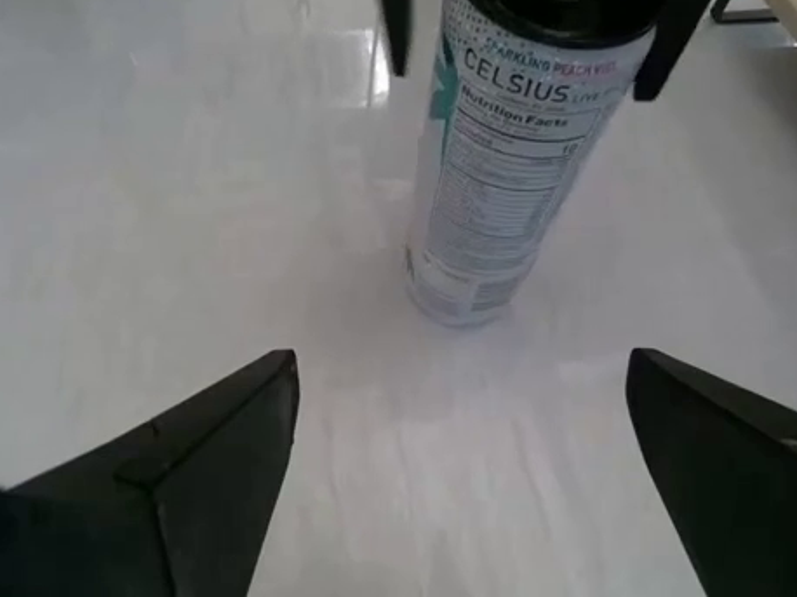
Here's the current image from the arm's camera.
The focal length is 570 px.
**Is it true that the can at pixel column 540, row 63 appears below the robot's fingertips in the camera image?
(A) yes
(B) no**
B

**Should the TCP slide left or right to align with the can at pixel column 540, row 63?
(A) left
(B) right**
B

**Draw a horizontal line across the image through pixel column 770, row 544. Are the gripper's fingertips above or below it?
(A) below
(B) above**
B

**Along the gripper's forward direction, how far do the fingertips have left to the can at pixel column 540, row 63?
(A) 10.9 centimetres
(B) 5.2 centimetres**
B

